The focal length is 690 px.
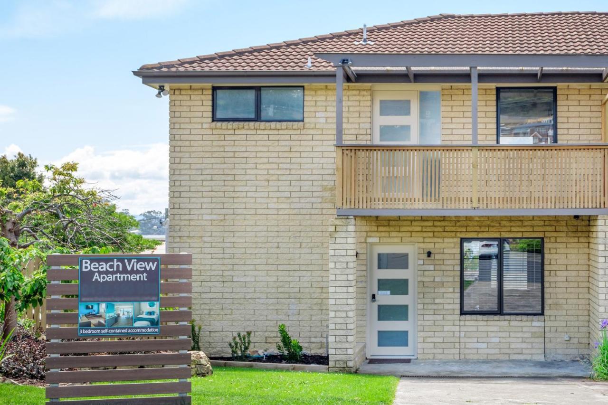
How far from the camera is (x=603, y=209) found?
12.1 meters

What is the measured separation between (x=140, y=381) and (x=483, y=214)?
655 cm

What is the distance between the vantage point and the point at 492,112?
45.7 feet

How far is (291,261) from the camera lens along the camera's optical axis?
46.3 feet

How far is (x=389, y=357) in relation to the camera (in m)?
14.0

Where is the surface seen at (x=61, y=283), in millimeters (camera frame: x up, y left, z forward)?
(-1034, 3112, 8820)

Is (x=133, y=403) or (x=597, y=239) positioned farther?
(x=597, y=239)

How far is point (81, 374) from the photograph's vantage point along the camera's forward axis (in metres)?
8.71

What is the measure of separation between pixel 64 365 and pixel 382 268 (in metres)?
7.16

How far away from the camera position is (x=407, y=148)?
12289mm

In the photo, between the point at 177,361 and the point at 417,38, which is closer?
the point at 177,361

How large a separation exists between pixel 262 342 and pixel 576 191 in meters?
6.73

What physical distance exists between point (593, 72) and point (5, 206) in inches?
458

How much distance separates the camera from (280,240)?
1416 cm

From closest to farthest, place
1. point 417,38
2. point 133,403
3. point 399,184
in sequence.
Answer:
point 133,403 → point 399,184 → point 417,38

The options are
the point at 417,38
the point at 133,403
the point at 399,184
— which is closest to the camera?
the point at 133,403

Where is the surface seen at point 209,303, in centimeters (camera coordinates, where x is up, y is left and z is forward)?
(-208, 195, 1422)

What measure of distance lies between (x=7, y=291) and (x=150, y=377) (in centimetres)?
289

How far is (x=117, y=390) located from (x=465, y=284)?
7.63 metres

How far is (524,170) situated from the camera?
40.1 feet

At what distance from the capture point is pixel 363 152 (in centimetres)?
1227

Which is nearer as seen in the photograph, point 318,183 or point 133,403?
point 133,403

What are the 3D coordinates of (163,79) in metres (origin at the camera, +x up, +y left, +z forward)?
(2.50, 2.86, 14.01)
